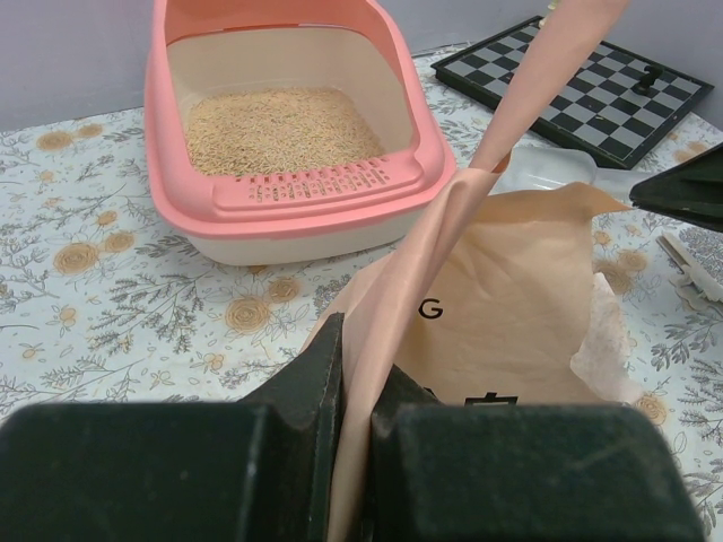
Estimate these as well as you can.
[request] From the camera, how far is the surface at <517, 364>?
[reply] ~0.146 meters
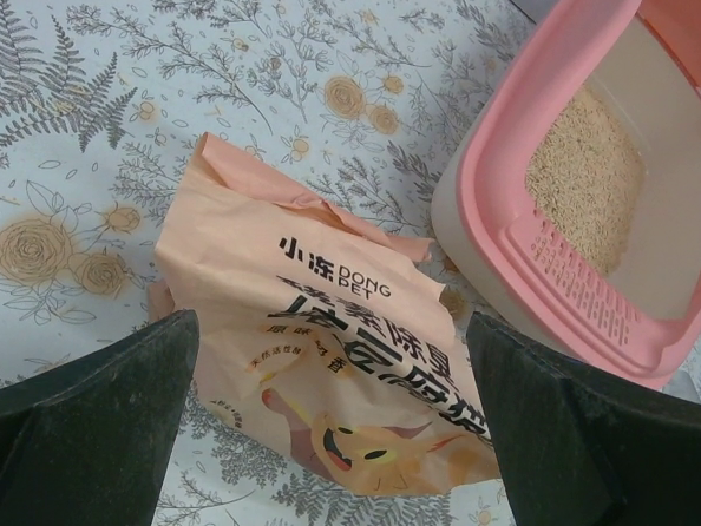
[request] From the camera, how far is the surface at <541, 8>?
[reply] ~0.540 meters
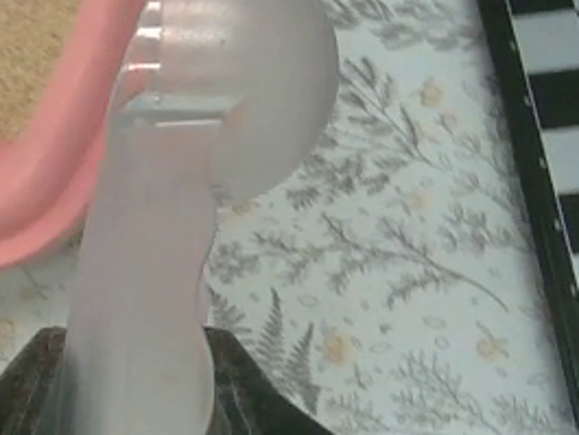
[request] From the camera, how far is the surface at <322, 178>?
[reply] ~0.502 meters
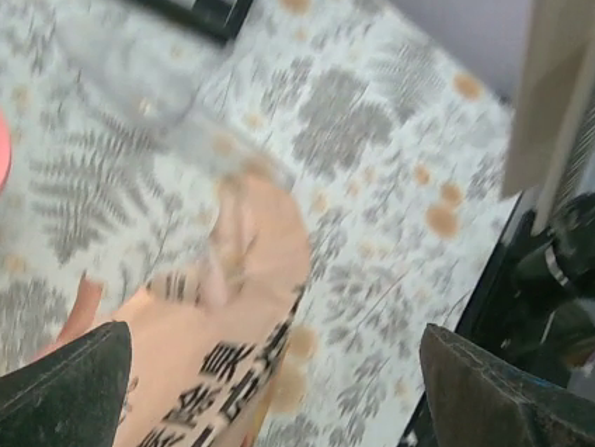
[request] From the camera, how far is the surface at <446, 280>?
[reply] ~0.547 meters
